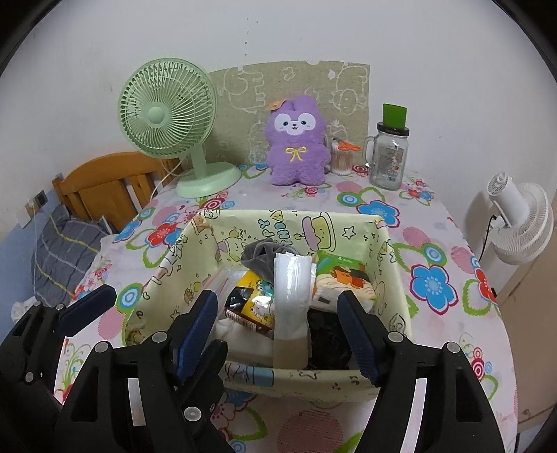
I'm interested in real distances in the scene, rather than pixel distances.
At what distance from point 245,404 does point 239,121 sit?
59.1cm

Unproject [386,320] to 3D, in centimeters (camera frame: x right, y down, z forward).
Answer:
(7.9, 5.8, 13.2)

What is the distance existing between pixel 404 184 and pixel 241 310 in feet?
1.53

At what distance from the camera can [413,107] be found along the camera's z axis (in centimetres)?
39.3

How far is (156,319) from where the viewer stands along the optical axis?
0.477 ft

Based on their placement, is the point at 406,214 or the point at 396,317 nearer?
the point at 396,317

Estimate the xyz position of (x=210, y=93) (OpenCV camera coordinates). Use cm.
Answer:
(-11.8, -26.0, 30.7)

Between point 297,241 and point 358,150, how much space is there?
0.994ft

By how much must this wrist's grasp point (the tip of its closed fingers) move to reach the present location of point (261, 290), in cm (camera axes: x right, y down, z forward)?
(-1.4, 1.0, 6.1)

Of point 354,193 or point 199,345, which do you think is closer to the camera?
point 199,345

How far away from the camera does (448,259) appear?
10.08 inches

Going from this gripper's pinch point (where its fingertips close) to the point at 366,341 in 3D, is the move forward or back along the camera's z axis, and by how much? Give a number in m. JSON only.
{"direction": "back", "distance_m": 0.056}

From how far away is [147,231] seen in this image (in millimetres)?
379

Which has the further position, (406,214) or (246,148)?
(246,148)

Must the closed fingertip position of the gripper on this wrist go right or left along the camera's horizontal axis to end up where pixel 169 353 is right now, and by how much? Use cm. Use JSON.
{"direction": "left", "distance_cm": 4.3}

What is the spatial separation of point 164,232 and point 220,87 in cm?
39.8

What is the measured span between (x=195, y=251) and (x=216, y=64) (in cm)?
50.5

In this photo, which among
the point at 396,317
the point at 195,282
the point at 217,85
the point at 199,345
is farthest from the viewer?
the point at 217,85

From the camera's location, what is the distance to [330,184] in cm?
44.7

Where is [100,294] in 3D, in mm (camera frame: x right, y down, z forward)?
(-124, 39, 109)

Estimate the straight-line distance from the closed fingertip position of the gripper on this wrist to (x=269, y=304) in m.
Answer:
0.06

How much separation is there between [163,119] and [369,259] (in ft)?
1.29

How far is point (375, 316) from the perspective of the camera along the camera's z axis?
87mm

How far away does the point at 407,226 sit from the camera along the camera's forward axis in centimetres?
32.4

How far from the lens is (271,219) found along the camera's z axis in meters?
0.21

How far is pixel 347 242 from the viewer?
0.21m

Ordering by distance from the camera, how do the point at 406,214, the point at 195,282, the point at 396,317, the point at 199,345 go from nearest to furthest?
1. the point at 199,345
2. the point at 396,317
3. the point at 195,282
4. the point at 406,214
